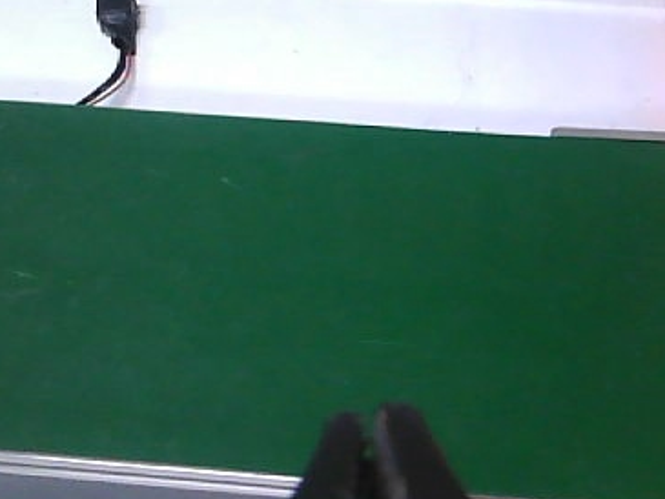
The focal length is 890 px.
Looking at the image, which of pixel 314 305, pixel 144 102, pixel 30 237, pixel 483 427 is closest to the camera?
pixel 483 427

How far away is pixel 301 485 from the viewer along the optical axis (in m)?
0.094

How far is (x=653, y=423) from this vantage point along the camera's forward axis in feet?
0.967

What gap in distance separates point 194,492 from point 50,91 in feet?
0.831

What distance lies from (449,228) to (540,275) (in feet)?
0.126

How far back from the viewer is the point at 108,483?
12.15 inches

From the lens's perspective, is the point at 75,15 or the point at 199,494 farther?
the point at 75,15

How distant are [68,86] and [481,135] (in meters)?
0.233

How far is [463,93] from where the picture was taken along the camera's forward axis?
46.0 centimetres

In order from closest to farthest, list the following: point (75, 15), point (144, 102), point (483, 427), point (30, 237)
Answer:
point (483, 427)
point (30, 237)
point (144, 102)
point (75, 15)

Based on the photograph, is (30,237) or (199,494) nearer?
(199,494)

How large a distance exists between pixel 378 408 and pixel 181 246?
0.322 ft

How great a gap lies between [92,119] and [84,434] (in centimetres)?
13.5

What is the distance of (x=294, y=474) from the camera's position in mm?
293

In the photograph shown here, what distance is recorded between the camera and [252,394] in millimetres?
308

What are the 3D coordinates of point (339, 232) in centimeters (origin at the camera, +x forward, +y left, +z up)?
(34.0, -0.3, 0.7)

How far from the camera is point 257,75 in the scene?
0.473 metres

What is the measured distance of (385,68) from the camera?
47.2 cm

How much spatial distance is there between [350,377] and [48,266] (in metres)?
0.122

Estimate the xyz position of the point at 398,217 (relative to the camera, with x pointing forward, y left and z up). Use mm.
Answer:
(342, -25, 12)

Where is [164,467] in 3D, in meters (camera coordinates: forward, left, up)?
(0.298, 0.055, -0.071)

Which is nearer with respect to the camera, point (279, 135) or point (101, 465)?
point (101, 465)

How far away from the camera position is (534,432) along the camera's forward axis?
0.295m
